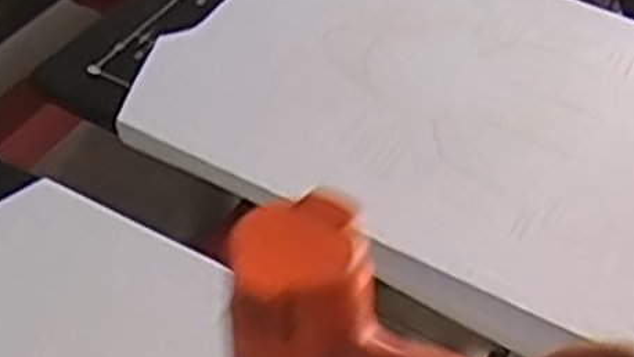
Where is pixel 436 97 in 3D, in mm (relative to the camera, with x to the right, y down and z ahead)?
(106, -72, 876)

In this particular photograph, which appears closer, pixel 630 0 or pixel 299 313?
pixel 299 313

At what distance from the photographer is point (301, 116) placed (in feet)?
2.70

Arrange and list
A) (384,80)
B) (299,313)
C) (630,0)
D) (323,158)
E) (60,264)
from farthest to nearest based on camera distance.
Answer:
(630,0) → (384,80) → (323,158) → (60,264) → (299,313)

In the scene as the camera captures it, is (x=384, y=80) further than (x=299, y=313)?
Yes

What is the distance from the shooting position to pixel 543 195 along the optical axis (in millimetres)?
809

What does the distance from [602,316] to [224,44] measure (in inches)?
15.21

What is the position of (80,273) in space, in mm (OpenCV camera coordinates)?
(-167, 67, 710)

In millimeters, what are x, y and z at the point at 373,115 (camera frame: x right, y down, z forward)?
(48, -54, 848)

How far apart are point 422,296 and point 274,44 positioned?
0.27m

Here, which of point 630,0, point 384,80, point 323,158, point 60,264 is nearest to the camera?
point 60,264

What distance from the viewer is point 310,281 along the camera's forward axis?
1.366ft

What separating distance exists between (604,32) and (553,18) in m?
0.05

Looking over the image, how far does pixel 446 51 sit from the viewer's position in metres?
0.93

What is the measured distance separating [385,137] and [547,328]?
0.21 m

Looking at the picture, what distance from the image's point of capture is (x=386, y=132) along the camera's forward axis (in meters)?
0.84

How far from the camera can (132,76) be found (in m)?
0.85

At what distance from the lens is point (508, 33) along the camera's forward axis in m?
0.95

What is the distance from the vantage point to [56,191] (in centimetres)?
73.8

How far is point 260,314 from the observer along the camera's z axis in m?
0.42

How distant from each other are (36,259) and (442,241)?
0.966 ft

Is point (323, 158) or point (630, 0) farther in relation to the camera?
point (630, 0)

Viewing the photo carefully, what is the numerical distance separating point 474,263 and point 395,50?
255 mm
